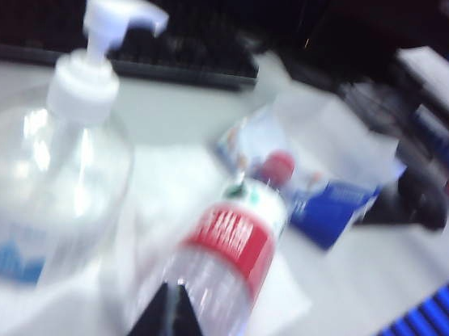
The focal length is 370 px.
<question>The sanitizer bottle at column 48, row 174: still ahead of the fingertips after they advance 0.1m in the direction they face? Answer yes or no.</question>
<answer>no</answer>
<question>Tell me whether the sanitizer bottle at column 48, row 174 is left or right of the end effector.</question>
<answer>left</answer>
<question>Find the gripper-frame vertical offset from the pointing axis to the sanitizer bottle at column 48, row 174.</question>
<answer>0.020m down</answer>
